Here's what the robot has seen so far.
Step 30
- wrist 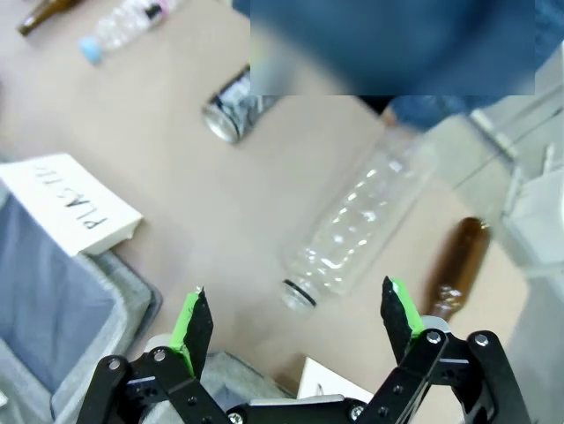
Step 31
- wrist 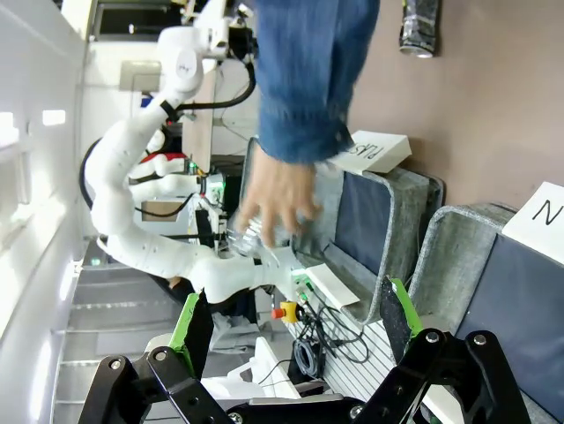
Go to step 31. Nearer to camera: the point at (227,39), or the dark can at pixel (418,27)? Of the point at (227,39) and the dark can at pixel (418,27), the camera is closer to the dark can at pixel (418,27).
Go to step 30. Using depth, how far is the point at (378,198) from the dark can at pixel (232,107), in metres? The dark can at pixel (232,107) lies at a distance from the point at (378,198) of about 0.202 metres.
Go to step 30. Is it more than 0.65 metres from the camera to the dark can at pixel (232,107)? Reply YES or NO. NO
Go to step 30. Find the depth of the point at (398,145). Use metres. The point at (398,145) lies at roughly 0.404 metres from the camera.
